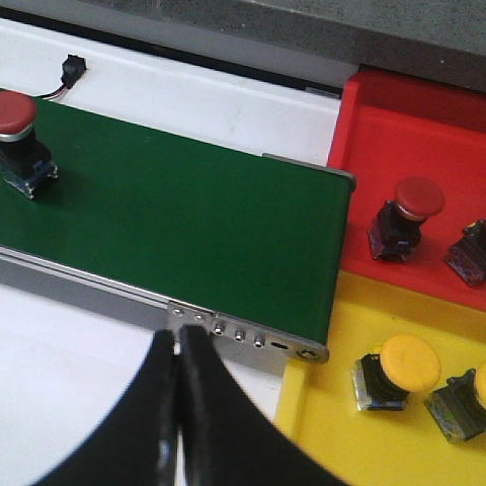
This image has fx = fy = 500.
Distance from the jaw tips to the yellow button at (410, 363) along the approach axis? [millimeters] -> Estimated 169 millimetres.
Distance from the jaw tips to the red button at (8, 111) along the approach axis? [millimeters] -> Estimated 241 millimetres.
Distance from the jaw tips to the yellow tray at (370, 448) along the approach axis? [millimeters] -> Estimated 182 millimetres.
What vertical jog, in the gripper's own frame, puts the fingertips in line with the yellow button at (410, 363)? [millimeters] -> In the gripper's own frame, the vertical correction needed to align with the yellow button at (410, 363) is 118 millimetres down.
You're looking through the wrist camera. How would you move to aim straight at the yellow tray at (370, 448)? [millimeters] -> Move 132 millimetres to the right and 197 millimetres down.
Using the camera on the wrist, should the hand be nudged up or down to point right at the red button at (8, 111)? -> Up, in the camera frame.
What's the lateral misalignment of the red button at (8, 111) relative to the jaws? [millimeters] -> Just about 117 millimetres to the left.
